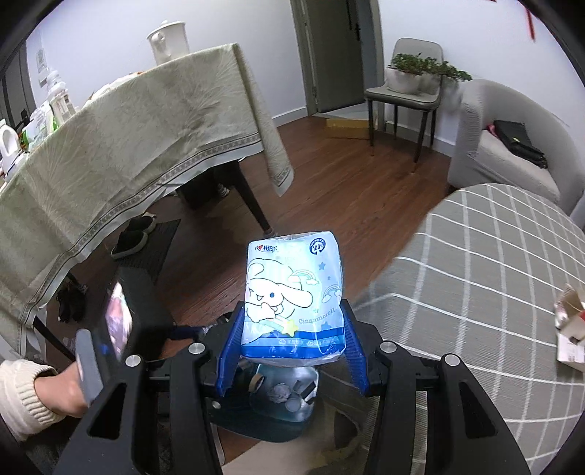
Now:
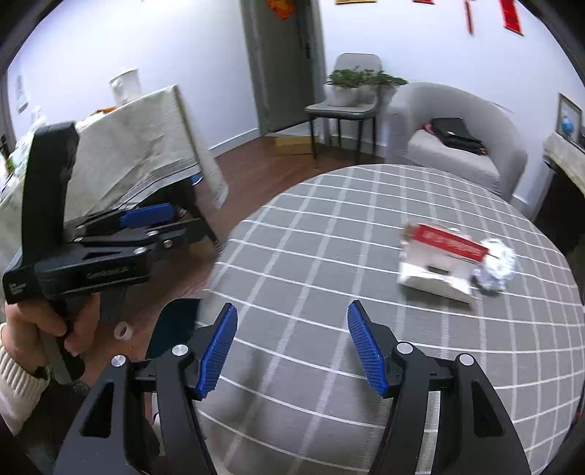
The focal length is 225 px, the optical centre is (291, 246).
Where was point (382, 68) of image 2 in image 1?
[445, 59]
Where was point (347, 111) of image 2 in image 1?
[411, 100]
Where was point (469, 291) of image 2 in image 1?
out of view
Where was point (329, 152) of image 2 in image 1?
[385, 140]
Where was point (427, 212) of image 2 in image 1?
[559, 262]
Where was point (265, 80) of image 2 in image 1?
[314, 58]
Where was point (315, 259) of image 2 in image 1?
[502, 333]
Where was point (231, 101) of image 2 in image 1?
[278, 77]
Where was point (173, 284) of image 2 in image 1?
[214, 274]
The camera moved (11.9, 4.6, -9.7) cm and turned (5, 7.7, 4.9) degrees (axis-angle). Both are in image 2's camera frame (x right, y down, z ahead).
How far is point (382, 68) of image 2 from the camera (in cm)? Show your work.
In image 1: (445, 59)
Lens distortion: too large to triangulate
Estimated depth ≈ 108.8 cm
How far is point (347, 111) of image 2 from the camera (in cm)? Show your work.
In image 1: (411, 100)
Lens distortion: too large to triangulate
Estimated depth ≈ 108.7 cm
